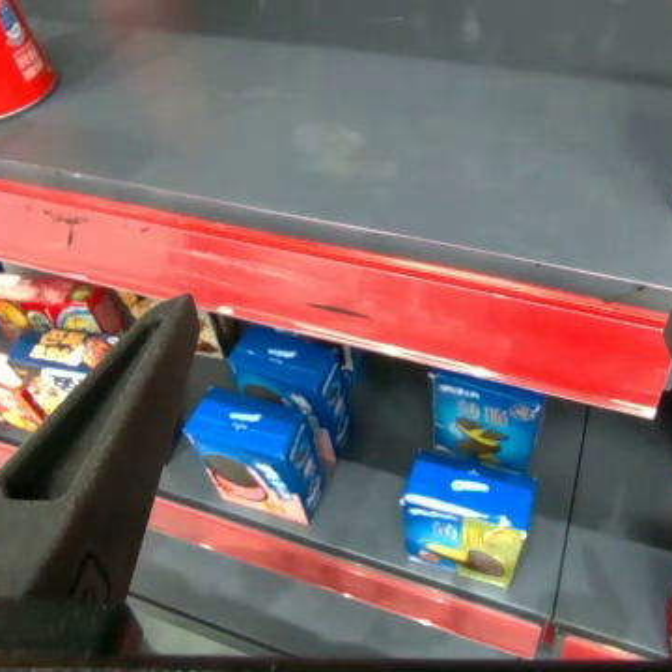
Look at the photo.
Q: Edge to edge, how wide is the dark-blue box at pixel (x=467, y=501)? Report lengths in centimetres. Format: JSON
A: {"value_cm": 10.4}
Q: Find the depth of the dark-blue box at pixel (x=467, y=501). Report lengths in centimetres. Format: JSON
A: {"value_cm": 49.4}
